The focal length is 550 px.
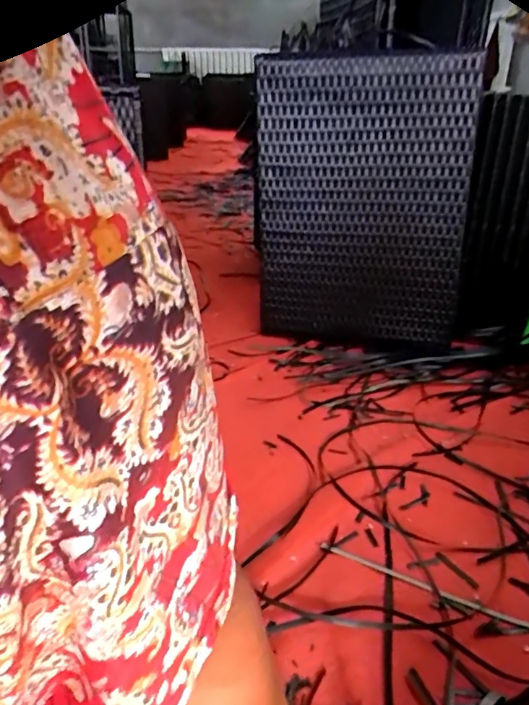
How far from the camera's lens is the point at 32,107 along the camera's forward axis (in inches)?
5.19

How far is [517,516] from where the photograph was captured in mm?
887

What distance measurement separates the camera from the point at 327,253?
53.22 inches

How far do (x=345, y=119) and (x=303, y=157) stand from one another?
138mm

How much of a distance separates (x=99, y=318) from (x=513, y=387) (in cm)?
126.0

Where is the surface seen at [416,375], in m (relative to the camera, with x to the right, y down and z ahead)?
(0.354, 0.053, 1.273)

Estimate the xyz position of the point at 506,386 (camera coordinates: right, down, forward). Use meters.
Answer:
(0.545, 0.076, 1.234)

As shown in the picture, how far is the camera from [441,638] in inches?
26.82

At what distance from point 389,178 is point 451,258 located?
0.778 feet

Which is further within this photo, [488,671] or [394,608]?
[394,608]

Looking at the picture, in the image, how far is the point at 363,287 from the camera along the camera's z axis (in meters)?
1.370

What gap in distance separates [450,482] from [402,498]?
8.9 cm

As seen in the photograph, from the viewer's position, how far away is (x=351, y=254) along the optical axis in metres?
1.346

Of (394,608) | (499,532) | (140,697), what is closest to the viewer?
(140,697)

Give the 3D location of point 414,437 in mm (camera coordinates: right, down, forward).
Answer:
(290, 164, 1059)

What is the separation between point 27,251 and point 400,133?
1.237 metres

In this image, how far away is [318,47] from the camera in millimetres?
1349

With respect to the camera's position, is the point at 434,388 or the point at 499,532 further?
the point at 434,388

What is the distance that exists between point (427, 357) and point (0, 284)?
1263mm

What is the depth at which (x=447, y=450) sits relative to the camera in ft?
3.287

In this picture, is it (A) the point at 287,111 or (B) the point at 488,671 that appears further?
(A) the point at 287,111

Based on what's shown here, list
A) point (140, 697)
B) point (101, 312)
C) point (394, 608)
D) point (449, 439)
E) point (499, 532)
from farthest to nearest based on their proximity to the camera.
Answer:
1. point (449, 439)
2. point (499, 532)
3. point (394, 608)
4. point (140, 697)
5. point (101, 312)

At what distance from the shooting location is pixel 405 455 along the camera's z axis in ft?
3.332
